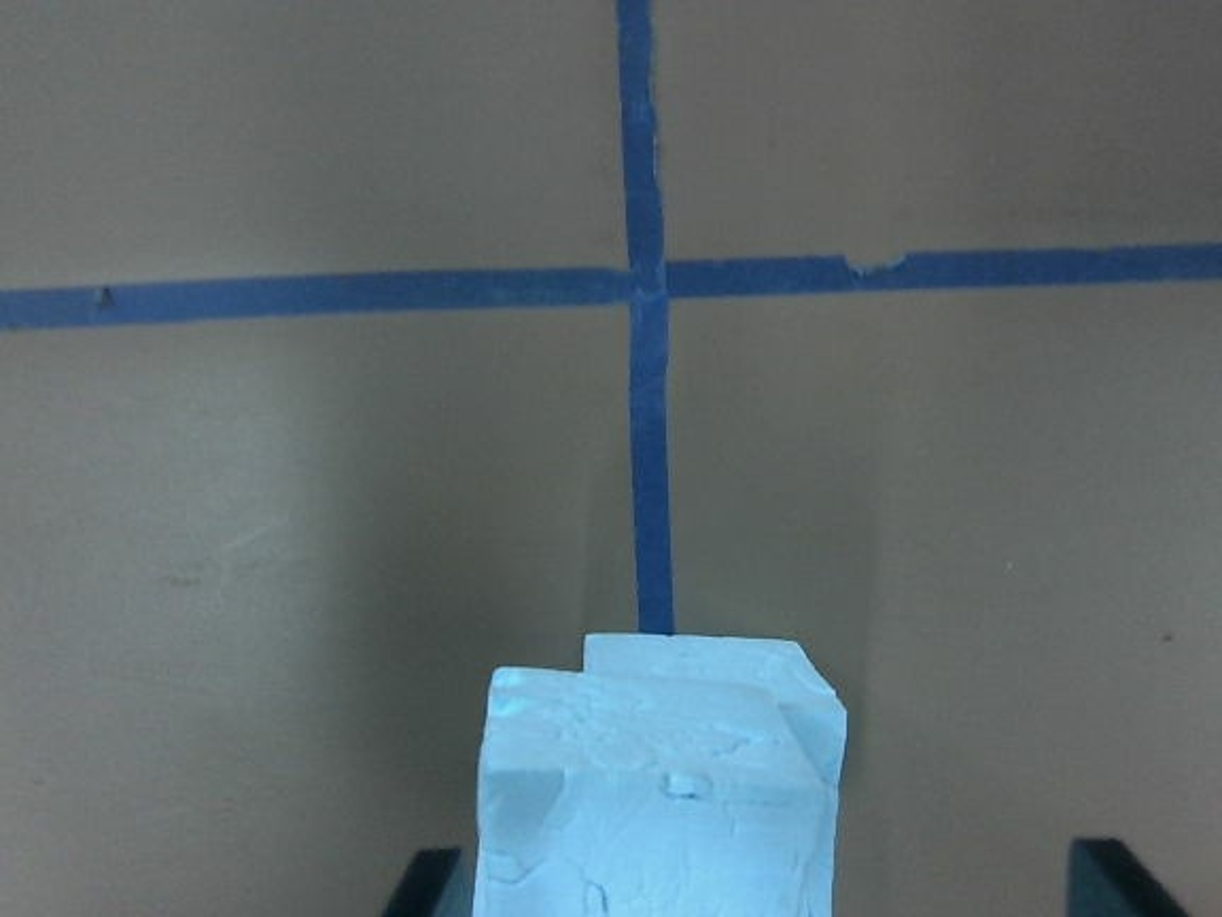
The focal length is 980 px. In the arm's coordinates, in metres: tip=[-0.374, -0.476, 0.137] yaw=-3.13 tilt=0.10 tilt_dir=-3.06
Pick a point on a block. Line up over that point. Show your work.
Block: pixel (648, 807)
Where the gripper would land: (728, 781)
Gap right in the image ≈ -0.016 m
Gap up in the image ≈ -0.004 m
Image right, in the arm's axes = (cos(yaw), sin(yaw)) = (cos(-3.13), sin(-3.13)) = (-1.000, -0.012)
Image up, in the arm's axes = (-sin(yaw), cos(yaw)) = (0.012, -1.000)
Move = gap right × image right + gap up × image up = -0.016 × (-1.000, -0.012) + (-0.004) × (0.012, -1.000) = (0.016, 0.004) m
Target = tip + move = (-0.374, -0.476) + (0.016, 0.004) = (-0.358, -0.472) m
Distance to move = √(0.016² + 0.004²) = 0.016 m
Lined up before moving (within 0.02 m)? 0.016 < 0.02, so yes
